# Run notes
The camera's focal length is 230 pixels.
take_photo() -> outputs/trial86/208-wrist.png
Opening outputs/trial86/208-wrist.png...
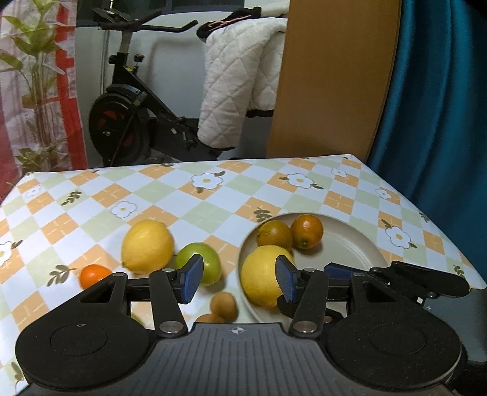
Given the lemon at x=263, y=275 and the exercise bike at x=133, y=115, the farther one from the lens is the exercise bike.
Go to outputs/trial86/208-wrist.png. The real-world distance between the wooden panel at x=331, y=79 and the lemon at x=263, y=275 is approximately 0.557 m.
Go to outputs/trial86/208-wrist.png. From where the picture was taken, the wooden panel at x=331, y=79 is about 0.507 m away.
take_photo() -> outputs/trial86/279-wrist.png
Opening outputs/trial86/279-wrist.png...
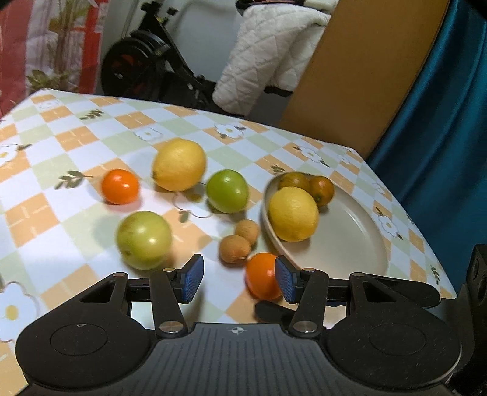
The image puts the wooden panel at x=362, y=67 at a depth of 0.492 m.
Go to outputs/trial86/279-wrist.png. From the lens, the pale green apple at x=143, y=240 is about 0.155 m away.
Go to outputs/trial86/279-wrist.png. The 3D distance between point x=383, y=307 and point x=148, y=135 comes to 0.346 m.
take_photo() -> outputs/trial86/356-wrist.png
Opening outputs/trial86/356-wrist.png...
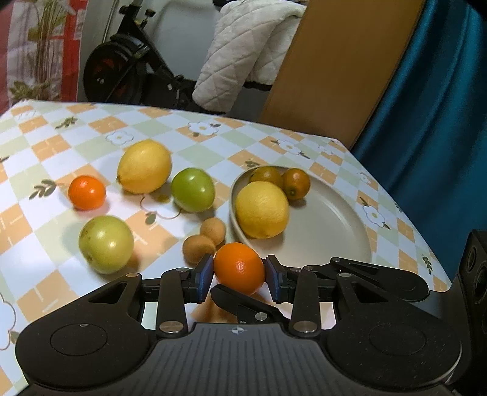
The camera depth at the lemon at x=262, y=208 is 0.214 m.
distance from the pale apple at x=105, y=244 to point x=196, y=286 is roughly 0.089 m
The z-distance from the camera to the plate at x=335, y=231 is 0.290 m.
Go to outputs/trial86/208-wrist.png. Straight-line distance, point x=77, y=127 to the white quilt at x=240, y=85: 0.751 m.
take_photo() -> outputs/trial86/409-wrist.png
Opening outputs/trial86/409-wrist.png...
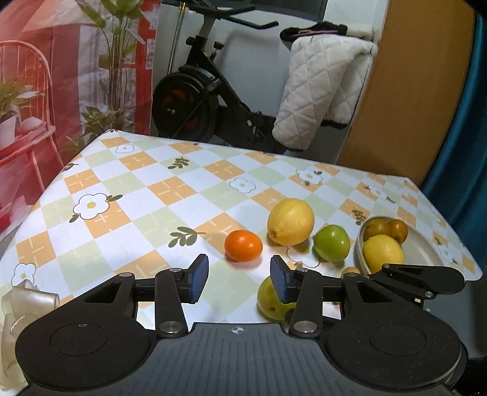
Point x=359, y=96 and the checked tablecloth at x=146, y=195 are 0.825 m apart.
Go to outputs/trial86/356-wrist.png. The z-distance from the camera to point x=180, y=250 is 0.209 m.
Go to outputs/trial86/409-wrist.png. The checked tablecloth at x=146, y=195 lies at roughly 0.310 m from the camera.
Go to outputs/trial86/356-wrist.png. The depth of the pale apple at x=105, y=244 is 0.146 m.
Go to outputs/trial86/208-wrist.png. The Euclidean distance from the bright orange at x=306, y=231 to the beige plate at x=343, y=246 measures 0.073 m.
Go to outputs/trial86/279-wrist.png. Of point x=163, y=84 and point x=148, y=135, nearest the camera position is point x=148, y=135.
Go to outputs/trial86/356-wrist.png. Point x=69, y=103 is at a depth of 0.338 m.
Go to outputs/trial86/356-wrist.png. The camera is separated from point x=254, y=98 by 1.048 m.
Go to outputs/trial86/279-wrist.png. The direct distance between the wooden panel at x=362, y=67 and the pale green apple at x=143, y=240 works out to 0.689 m.
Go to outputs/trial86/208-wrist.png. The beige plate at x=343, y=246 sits 0.288 m from the camera.
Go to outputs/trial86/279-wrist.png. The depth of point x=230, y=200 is 0.235 m.
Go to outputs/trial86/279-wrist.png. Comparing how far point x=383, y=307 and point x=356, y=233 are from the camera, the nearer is point x=383, y=307.
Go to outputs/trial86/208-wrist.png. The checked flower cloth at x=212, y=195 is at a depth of 0.371 m.
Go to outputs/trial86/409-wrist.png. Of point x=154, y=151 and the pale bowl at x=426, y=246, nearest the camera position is the pale bowl at x=426, y=246.
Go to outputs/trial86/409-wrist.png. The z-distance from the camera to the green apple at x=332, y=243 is 0.254 m.
